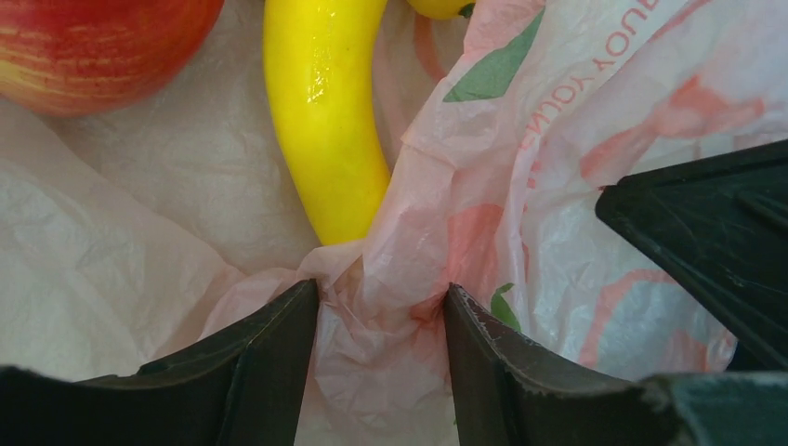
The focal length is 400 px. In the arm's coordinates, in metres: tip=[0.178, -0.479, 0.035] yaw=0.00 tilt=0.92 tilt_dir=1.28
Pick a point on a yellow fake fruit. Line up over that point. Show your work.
Yellow fake fruit: pixel (319, 32)
Spot straight below the gripper: (378, 291)
Error right in the image ≈ -0.028 m
Error up in the image ≈ 0.078 m
Image right, in the arm's axes = (cos(yaw), sin(yaw)) = (cos(0.00), sin(0.00)) = (1.000, 0.000)
Image up, in the arm's axes = (-sin(yaw), cos(yaw)) = (0.000, 1.000)
Move = error right × image right + error up × image up = -0.028 × (1.000, 0.000) + 0.078 × (0.000, 1.000) = (-0.028, 0.078) m
New position = tip + move = (0.178, -0.479) + (-0.028, 0.078) = (0.150, -0.401) m
Distance to move = √((-0.028)² + 0.078²) = 0.083 m
Lined up to begin with (within 0.02 m)? 0.083 ≥ 0.02, so no
